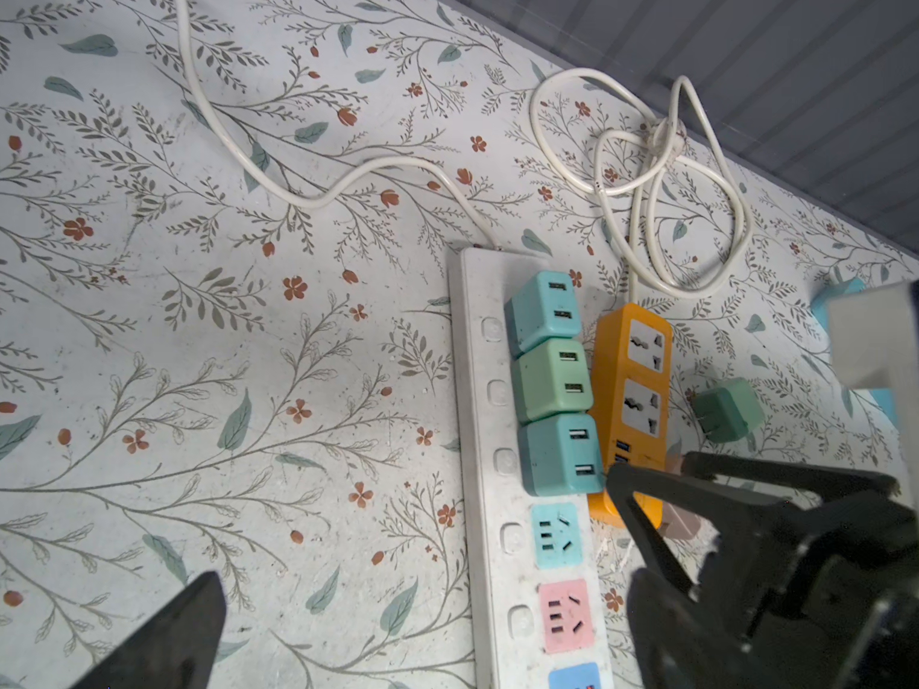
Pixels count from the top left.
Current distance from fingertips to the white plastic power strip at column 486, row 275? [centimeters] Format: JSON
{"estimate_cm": 22.9}
